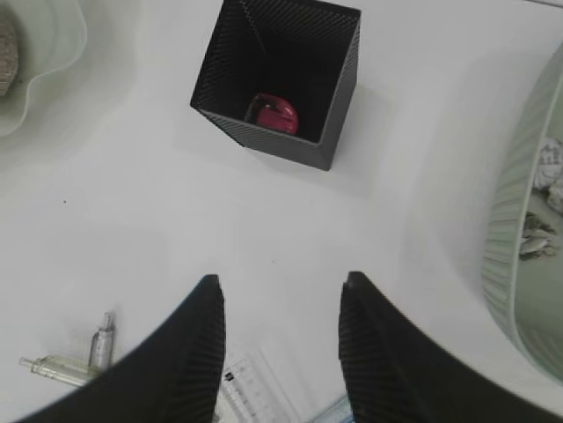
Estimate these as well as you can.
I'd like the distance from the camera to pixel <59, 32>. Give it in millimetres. 366 mm
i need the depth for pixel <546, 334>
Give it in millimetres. 282 mm
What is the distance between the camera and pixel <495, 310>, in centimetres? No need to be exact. 24 cm
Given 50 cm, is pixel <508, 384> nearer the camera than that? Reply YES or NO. YES
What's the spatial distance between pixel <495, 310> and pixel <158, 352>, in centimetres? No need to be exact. 21 cm
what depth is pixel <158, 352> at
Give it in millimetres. 80 mm
